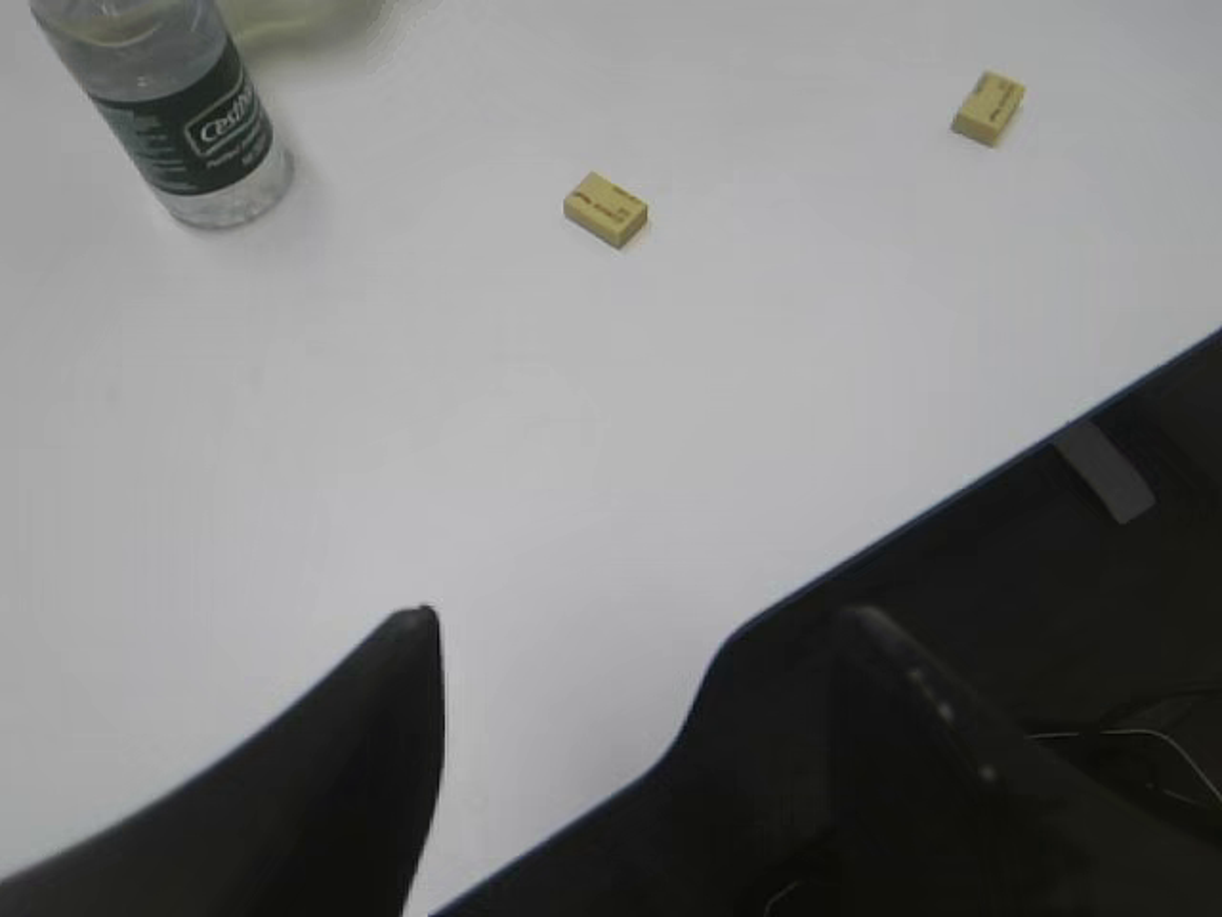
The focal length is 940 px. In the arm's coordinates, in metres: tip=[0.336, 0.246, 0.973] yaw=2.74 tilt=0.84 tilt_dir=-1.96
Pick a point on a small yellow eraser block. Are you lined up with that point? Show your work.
Small yellow eraser block: pixel (600, 205)
Going straight down, the gripper lands at: (626, 884)
Gap right in the picture ≈ -0.012 m
Gap up in the picture ≈ 0.244 m
Picture right, in the arm's axes = (cos(yaw), sin(yaw)) = (cos(2.74), sin(2.74)) = (-0.920, 0.391)
Picture up, in the arm's axes = (-sin(yaw), cos(yaw)) = (-0.391, -0.920)
Move = gap right · picture right + gap up · picture up = -0.012 · (-0.920, 0.391) + 0.244 · (-0.391, -0.920) = (-0.084, -0.229) m
New position = tip + move = (0.336, 0.246) + (-0.084, -0.229) = (0.252, 0.017) m
Length of the move = √((-0.084)² + (-0.229)²) = 0.244 m
Lined up (within 0.02 m)? 0.244 ≥ 0.02, so no
